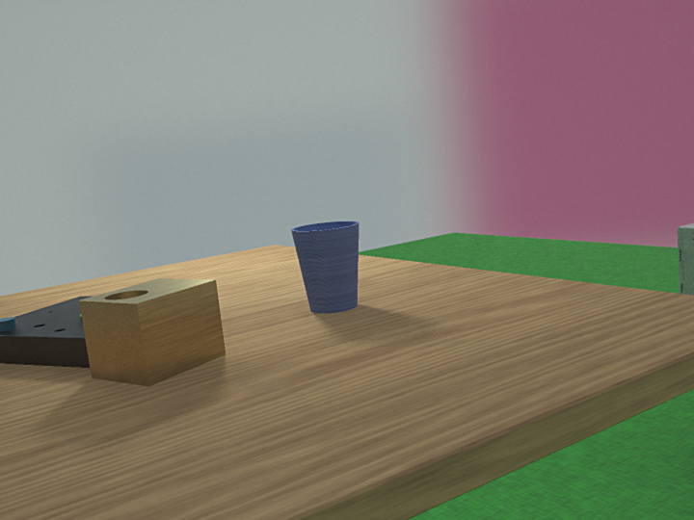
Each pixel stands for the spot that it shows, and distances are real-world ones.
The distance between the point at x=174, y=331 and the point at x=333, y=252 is 22.0 centimetres.
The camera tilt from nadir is 81°.
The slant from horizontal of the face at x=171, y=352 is 90°.
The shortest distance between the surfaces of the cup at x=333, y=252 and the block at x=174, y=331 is 14.8 centimetres.
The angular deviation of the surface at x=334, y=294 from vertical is 7°.
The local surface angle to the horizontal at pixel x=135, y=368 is 90°.
